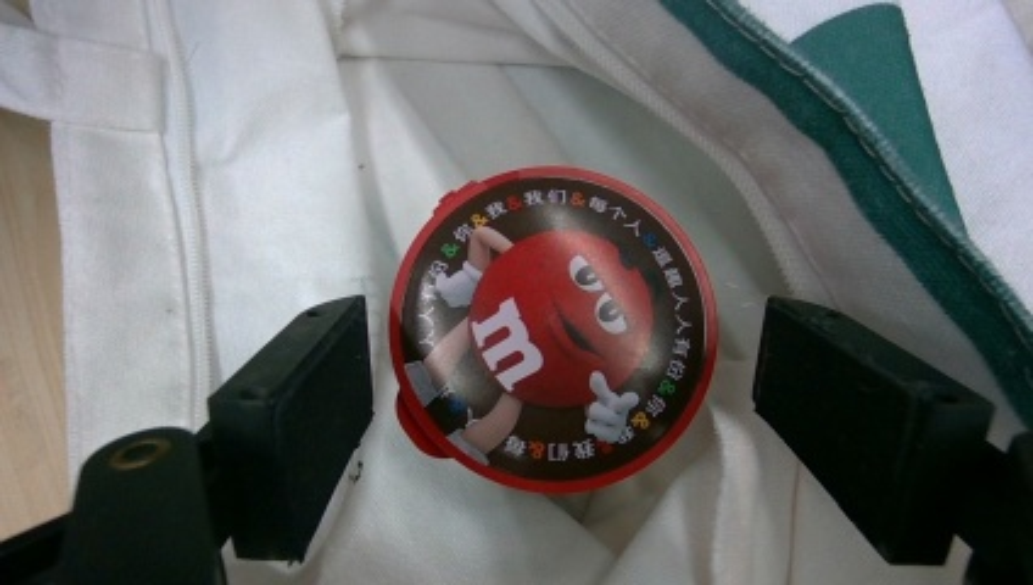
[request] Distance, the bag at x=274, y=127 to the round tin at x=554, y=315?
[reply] 0.124 m.
